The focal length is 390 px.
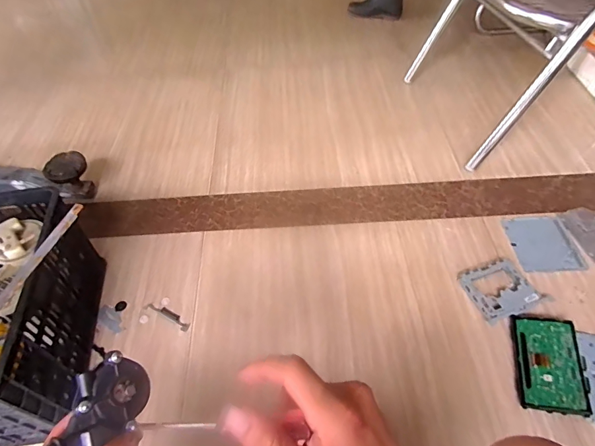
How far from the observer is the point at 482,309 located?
916mm

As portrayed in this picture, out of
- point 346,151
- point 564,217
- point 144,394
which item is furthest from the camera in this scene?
point 346,151

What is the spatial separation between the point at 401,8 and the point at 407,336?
1565 millimetres

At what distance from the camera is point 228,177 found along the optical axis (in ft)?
4.092

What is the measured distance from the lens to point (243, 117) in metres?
1.458

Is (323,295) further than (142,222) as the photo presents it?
No

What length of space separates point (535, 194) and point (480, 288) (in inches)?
15.80

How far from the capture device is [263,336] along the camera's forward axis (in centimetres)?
88.3

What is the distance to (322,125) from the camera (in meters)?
1.371

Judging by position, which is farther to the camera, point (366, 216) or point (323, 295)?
point (366, 216)

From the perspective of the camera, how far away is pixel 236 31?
6.254 ft

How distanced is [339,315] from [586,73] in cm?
122.2

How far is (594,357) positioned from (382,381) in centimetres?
43.6

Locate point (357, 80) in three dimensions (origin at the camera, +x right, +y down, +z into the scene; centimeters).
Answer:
(22.5, -54.2, 155.5)

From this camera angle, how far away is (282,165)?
1.252 meters

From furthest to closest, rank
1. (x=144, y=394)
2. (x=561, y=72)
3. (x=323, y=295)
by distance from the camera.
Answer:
(x=561, y=72)
(x=323, y=295)
(x=144, y=394)

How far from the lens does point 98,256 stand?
986 millimetres

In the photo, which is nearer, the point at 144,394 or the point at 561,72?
the point at 144,394

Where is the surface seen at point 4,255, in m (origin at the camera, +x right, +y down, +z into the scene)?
(-0.586, 0.065, 0.746)

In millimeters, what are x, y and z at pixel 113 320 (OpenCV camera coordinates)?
(-451, 241, 923)

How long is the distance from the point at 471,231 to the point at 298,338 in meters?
0.565

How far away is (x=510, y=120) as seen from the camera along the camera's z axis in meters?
1.111

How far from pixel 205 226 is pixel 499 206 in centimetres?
83.6
